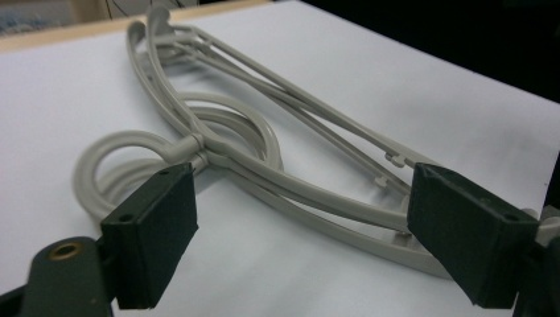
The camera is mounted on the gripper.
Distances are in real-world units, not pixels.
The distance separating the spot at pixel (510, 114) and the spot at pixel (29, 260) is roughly 50 cm.
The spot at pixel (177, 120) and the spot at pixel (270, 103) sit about 11 cm from each other.
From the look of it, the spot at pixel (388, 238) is 22 cm from the camera.
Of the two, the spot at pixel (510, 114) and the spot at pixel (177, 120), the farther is the spot at pixel (510, 114).
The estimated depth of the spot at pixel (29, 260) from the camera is 17 cm.
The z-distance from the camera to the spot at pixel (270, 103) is 33 cm.
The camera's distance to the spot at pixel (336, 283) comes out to 19 cm.
